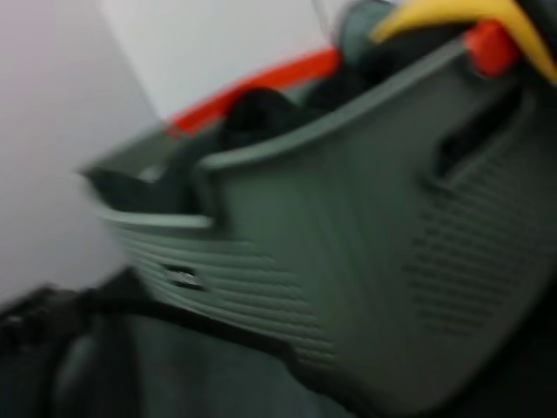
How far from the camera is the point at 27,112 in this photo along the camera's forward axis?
0.769m

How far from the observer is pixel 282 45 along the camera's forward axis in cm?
71.1

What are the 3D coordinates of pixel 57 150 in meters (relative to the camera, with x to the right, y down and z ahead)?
(-0.340, -0.090, 0.795)

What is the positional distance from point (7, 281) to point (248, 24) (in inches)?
19.30

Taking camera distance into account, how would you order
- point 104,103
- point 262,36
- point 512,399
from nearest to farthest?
point 512,399 < point 262,36 < point 104,103

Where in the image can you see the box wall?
(365, 261)

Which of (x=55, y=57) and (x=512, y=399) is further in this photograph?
(x=55, y=57)

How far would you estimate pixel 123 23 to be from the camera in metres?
0.855

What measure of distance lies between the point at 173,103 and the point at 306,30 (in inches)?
12.00

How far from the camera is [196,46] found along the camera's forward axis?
2.597 feet

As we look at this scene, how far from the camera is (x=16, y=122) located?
0.758 metres

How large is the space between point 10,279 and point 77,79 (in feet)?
1.034

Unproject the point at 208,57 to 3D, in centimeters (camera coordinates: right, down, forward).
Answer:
(-11.4, -22.8, 79.3)

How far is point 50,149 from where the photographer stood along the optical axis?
2.590 ft

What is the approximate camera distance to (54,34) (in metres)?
0.789

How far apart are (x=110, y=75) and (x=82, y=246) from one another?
10.94 inches

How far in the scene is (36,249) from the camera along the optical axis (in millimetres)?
769

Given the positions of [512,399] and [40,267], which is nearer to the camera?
[512,399]
